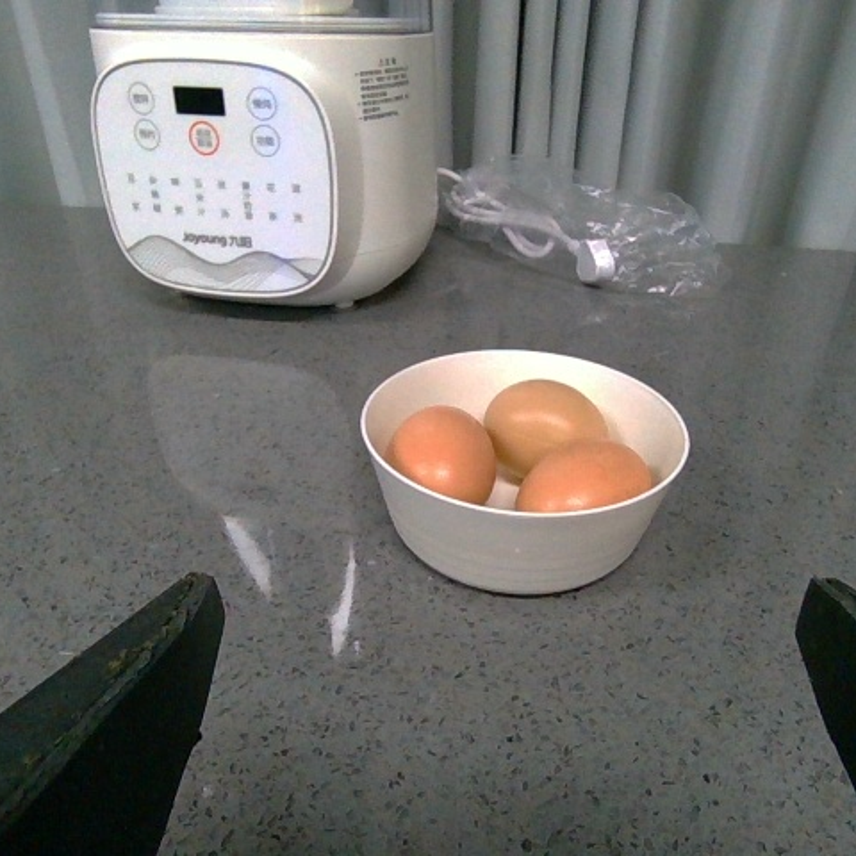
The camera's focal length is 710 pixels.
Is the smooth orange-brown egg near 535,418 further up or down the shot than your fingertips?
Up

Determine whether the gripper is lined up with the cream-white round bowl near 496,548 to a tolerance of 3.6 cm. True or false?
False

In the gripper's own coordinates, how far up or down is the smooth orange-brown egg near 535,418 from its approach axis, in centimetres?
Down by 6.4 cm

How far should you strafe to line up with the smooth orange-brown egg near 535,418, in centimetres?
Right by 2.9 cm

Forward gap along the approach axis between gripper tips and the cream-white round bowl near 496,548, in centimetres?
Approximately 10.5 cm

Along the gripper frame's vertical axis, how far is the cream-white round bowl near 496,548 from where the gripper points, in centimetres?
Down by 7.7 cm

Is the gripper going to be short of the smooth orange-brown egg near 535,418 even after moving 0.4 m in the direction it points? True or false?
False

